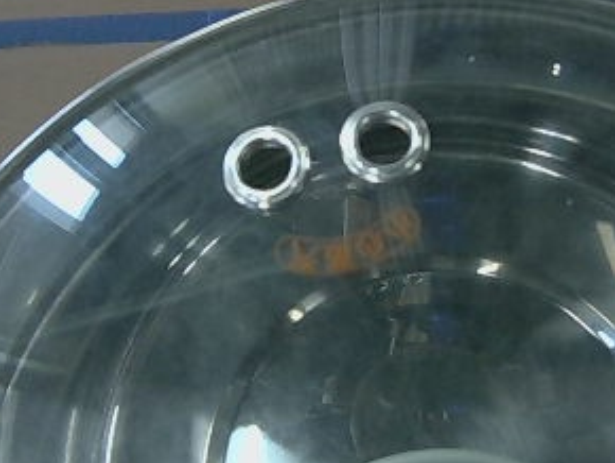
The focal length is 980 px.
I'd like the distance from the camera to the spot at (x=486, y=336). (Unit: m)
0.262
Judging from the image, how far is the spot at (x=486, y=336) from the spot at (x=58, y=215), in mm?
117
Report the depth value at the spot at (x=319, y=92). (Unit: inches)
8.2
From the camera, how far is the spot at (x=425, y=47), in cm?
19.9
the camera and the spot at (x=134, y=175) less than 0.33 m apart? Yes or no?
Yes
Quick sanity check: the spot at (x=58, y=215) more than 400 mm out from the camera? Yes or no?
No
